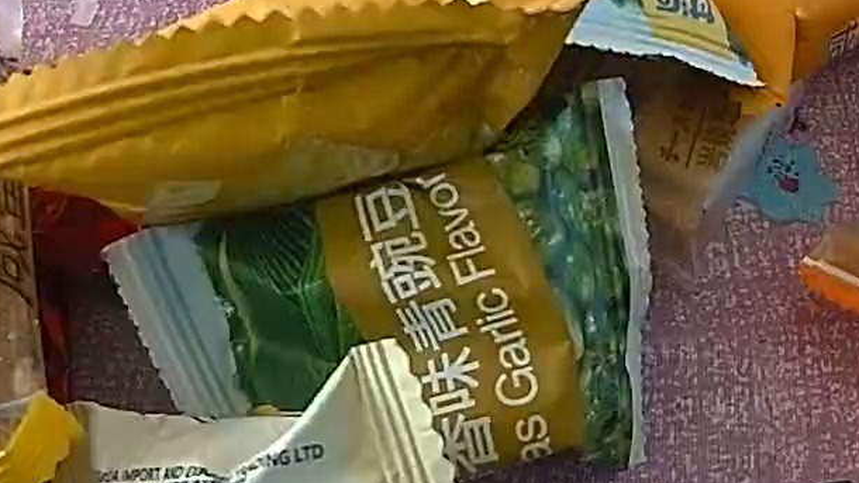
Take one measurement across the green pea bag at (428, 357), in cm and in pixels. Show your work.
Actual size ~ 3.6 cm
Edge pixels: (369, 183), (467, 472)
Size in the image = sqrt((467 - 369)**2 + (472 - 183)**2) = 305 px
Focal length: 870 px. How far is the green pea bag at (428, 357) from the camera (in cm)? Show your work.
Depth = focal length * actual size / size in the image = 870 * 3.6 / 305 = 10.3 cm
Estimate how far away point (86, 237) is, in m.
0.113
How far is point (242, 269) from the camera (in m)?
0.104
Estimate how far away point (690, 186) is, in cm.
13.7
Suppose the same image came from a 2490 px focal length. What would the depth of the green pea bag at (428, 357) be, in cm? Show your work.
Depth = focal length * actual size / size in the image = 2490 * 3.6 / 305 = 29.4 cm
